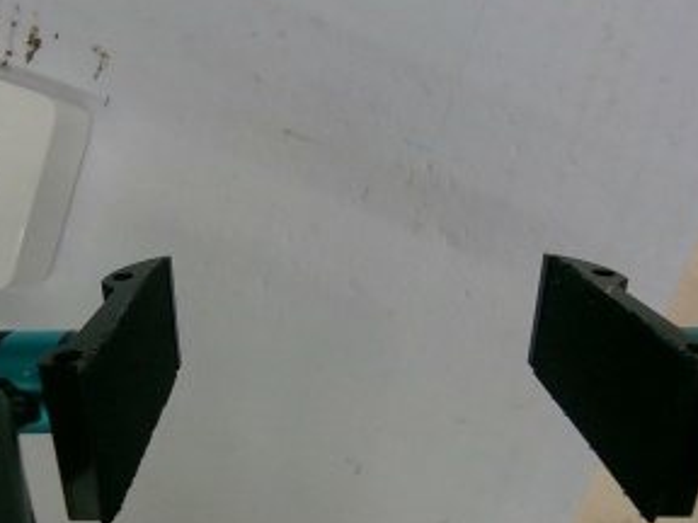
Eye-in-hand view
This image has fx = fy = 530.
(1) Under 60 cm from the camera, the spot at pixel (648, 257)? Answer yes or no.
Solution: yes
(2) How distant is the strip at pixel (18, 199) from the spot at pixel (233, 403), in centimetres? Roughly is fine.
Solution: My estimate is 13 cm.
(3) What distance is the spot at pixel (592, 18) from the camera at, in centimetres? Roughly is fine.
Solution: It's about 23 cm away.
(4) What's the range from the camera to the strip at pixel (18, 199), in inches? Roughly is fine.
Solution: Roughly 8 in from the viewpoint.
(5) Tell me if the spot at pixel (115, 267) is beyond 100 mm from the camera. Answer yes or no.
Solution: yes
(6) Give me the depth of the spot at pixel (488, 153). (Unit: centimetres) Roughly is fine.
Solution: Roughly 24 cm.
